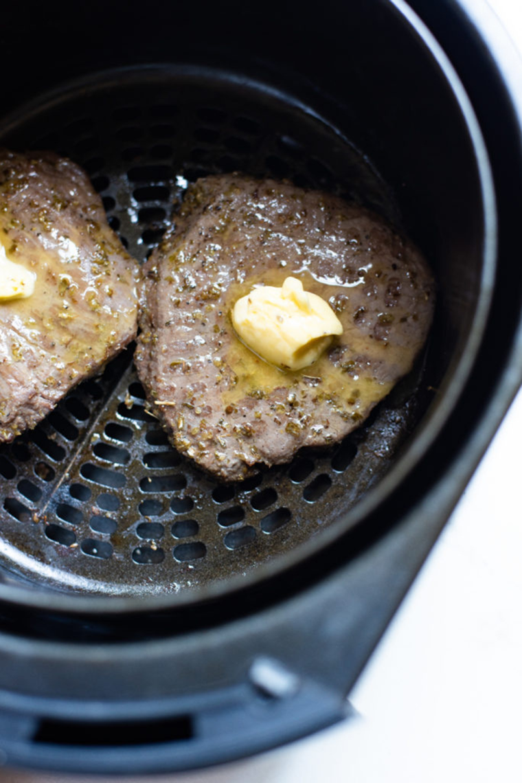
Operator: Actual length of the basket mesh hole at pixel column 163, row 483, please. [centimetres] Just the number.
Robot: 1.7
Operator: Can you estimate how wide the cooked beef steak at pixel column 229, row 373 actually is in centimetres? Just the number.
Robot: 9.6
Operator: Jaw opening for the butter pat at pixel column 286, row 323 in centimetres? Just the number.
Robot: 3.0
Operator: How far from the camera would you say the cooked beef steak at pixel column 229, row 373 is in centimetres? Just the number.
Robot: 32.7
